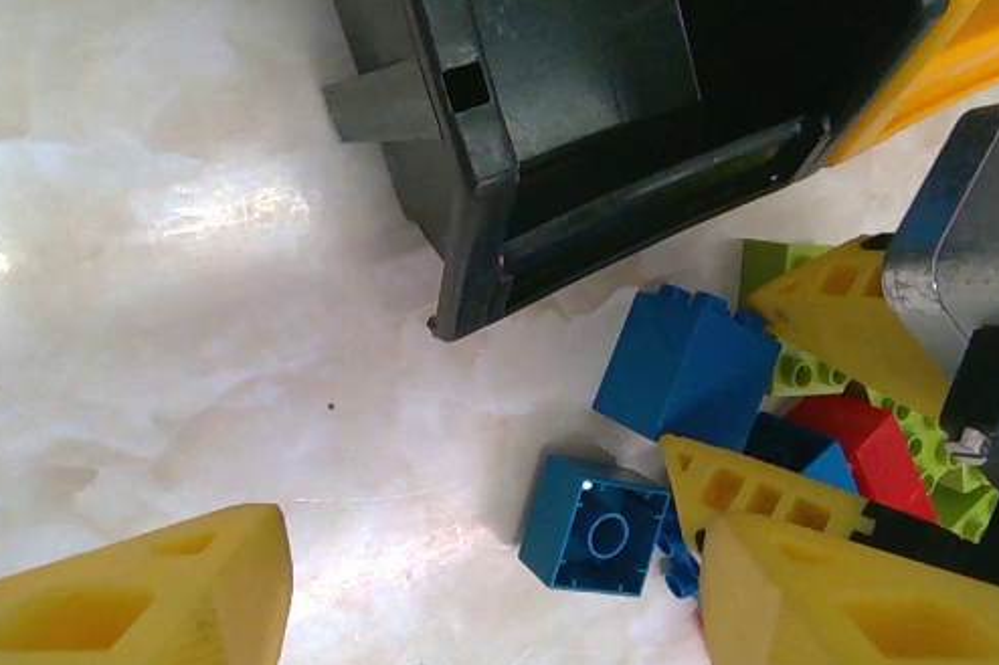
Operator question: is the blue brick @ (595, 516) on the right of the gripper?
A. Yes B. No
A
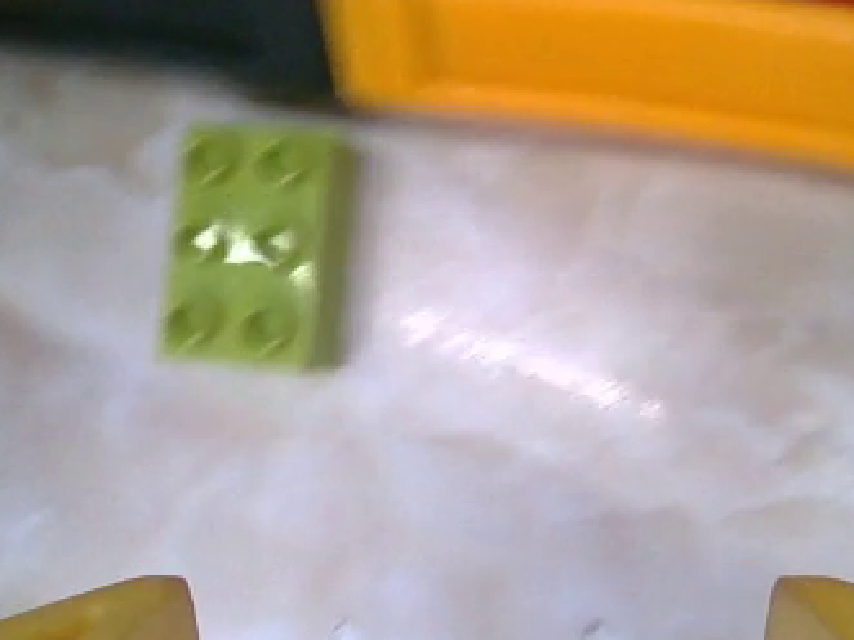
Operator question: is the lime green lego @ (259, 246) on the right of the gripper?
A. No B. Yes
A
